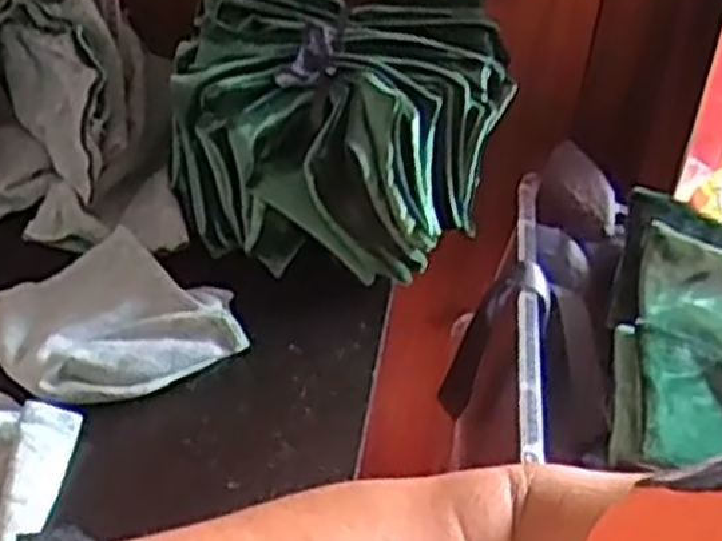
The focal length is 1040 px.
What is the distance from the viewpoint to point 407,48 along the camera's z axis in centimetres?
58.6

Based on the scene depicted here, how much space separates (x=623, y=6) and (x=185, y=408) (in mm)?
653

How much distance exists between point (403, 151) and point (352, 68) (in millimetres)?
63

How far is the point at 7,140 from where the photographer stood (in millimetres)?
608

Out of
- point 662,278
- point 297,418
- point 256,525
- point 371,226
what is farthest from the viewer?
point 662,278

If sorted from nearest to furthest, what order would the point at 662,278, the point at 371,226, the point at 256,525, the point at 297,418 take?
the point at 256,525
the point at 297,418
the point at 371,226
the point at 662,278

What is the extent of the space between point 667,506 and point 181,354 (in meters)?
0.252

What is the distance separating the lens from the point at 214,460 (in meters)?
0.474

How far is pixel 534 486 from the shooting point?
0.390 meters

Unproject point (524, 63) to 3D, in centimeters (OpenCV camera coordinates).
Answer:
(14.0, -17.8, 90.8)

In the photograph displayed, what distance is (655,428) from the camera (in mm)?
516

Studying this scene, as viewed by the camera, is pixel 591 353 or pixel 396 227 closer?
pixel 396 227

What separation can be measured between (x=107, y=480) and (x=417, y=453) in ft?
1.967

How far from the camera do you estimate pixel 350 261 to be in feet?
1.862

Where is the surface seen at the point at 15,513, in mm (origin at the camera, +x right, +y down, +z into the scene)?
(-142, 100, 422)

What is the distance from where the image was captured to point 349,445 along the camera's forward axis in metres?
0.483

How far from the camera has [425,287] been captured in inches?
36.19

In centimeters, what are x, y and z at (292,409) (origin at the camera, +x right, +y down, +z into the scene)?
(-3.3, 6.7, 50.3)

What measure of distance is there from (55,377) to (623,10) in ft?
2.291

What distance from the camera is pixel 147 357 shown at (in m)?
0.496

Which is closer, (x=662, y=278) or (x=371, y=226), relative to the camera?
(x=371, y=226)

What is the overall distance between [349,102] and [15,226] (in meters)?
0.216
